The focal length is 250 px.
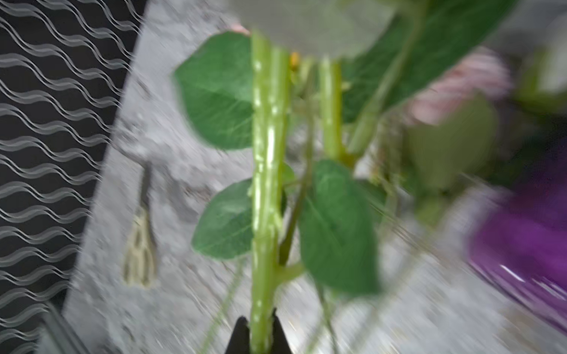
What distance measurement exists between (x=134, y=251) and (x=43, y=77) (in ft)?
1.142

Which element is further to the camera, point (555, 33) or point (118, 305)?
point (118, 305)

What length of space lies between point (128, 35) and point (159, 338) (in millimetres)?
579

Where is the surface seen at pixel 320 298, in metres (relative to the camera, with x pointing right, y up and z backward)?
(0.036, -0.117, -0.257)

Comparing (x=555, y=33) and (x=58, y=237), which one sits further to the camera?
(x=58, y=237)

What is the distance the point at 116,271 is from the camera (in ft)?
1.343

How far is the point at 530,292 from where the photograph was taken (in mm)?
198

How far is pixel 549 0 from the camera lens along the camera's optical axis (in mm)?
226

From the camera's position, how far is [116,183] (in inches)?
17.73

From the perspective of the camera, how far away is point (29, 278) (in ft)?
1.483

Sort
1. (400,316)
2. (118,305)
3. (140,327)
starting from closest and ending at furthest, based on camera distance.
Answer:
1. (400,316)
2. (140,327)
3. (118,305)

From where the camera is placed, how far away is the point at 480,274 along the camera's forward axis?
21.3 centimetres

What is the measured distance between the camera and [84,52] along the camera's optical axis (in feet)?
1.542

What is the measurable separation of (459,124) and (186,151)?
33.2 cm

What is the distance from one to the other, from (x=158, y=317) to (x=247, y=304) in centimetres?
16.4

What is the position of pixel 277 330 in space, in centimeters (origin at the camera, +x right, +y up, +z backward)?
(-0.2, -4.7, -8.1)

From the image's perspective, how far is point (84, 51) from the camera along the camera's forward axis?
471 mm

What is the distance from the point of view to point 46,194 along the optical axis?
1.489 ft

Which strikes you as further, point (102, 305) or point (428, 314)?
point (102, 305)

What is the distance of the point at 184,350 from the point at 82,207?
40.3cm

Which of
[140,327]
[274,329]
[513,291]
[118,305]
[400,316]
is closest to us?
[274,329]

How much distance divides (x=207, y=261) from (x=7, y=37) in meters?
0.480

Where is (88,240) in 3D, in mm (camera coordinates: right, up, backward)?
(-396, -122, -464)
